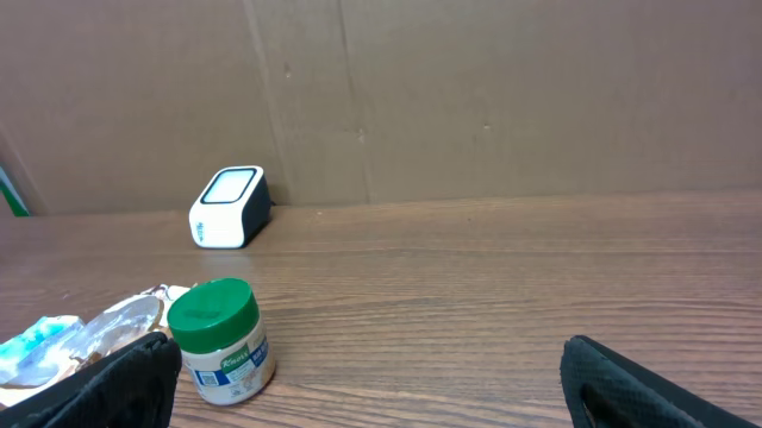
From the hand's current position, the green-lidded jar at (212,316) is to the left.
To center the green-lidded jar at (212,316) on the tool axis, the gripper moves 12.5 centimetres to the left and 12.1 centimetres down.
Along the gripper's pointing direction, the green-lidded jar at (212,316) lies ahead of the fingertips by 15.8 centimetres.
